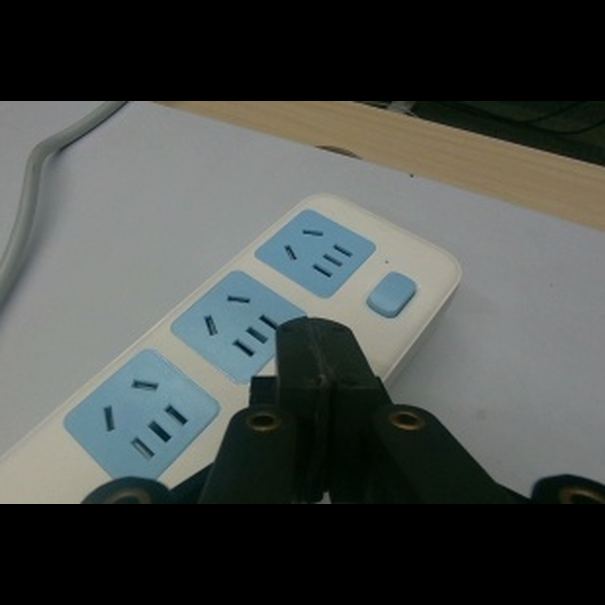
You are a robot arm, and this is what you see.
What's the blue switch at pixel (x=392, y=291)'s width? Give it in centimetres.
around 1.2 centimetres
